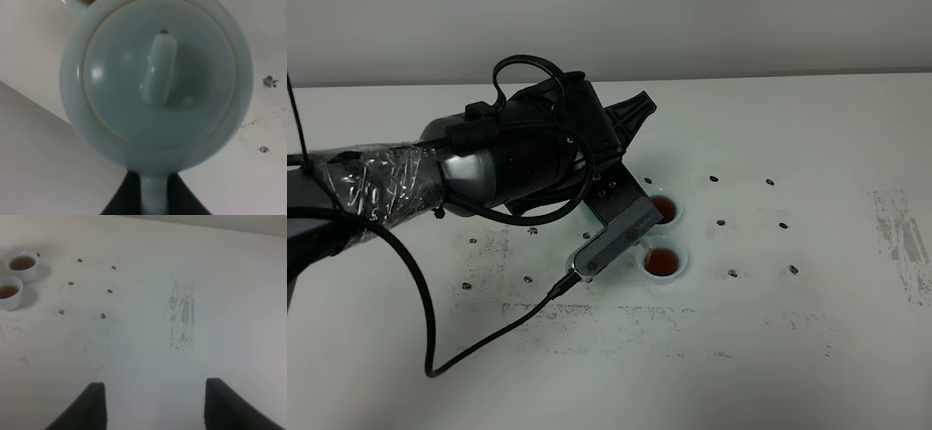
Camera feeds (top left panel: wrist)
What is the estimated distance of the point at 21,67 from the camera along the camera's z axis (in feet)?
1.19

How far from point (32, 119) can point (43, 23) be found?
226 millimetres

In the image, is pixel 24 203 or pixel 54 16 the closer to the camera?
pixel 54 16

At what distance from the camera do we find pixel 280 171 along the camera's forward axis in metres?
0.31

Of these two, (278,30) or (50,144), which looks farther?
(50,144)

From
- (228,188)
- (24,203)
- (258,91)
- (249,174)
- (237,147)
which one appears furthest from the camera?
(24,203)

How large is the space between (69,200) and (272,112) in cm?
35.5

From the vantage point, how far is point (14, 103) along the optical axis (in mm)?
446

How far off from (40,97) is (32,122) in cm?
7.3

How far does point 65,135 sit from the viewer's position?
462 millimetres

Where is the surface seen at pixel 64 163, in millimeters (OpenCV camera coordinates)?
(-134, 97, 465)

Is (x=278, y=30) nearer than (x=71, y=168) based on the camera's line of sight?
Yes

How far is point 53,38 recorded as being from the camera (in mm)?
287

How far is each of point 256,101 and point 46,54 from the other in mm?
230

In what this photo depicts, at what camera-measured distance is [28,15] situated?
27.2 centimetres

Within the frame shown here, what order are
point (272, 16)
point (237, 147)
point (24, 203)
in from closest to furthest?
point (272, 16), point (237, 147), point (24, 203)

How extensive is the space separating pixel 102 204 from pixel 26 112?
7.89 inches

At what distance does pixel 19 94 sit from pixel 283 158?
1.223 ft

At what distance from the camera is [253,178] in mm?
345

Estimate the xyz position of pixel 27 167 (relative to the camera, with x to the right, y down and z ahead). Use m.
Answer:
(-0.189, 0.100, 0.452)

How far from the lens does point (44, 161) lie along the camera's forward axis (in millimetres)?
459

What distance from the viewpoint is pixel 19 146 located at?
451mm

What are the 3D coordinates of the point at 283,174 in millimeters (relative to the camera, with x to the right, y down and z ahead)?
(162, 79, 317)
